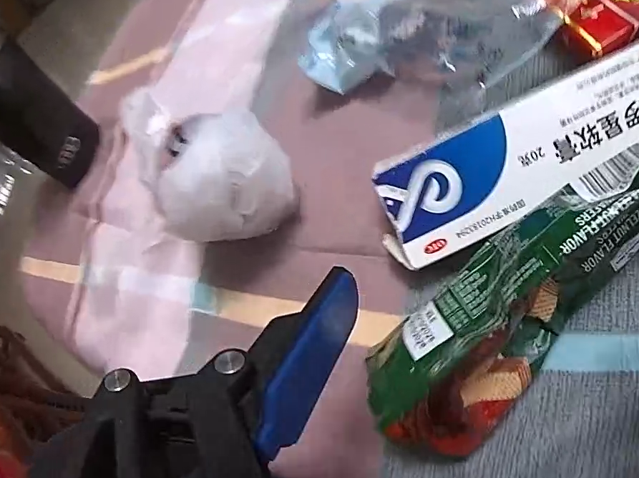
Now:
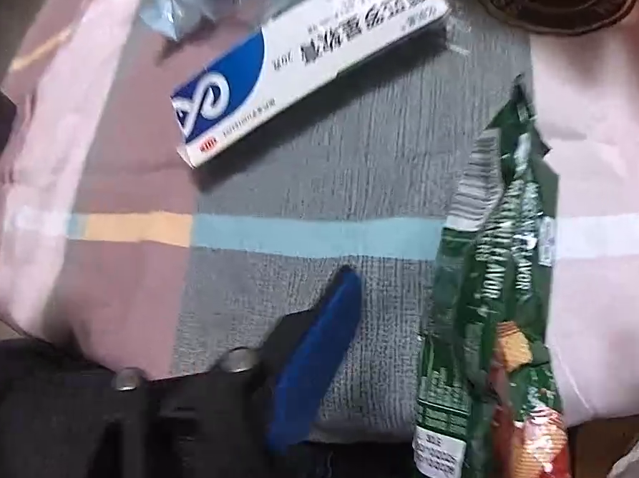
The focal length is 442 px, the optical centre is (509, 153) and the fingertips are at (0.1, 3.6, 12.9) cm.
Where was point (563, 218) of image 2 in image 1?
out of view
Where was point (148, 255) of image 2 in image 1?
[348, 359]
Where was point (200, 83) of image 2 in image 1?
[417, 170]
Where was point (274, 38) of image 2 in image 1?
[517, 126]
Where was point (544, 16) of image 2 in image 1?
out of view
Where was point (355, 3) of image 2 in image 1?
[613, 97]
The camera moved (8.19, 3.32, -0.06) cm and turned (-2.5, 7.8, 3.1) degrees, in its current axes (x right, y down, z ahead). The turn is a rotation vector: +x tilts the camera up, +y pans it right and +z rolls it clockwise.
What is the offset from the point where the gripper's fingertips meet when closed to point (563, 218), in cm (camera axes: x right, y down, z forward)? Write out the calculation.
In image 1: out of view, so can't triangulate
Estimated depth ~ 15.7 cm
Right of the camera = (x - centre x) * depth / focal length = (563 - 509) * 15.7 / 442 = 1.9 cm
Down from the camera = (y - centre y) * depth / focal length = (218 - 153) * 15.7 / 442 = 2.3 cm
From the fingertips = (right, down, depth) - fingertips = (1.9, 2.3, 15.7) - (0.1, 3.6, 12.9) = (1.8, -1.3, 2.8) cm
Between the fingers? no
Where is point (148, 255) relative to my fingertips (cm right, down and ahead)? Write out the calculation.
In image 1: (348, 359)
Lens distortion: too large to triangulate
Estimated depth ~ 15.1 cm
Right of the camera ~ -16.9 cm
Down from the camera ~ 4.8 cm
From the fingertips = (right, down, depth) - fingertips = (-16.9, 4.8, 15.1) - (0.1, 3.6, 12.9) = (-17.0, 1.2, 2.2) cm
Between the fingers? no
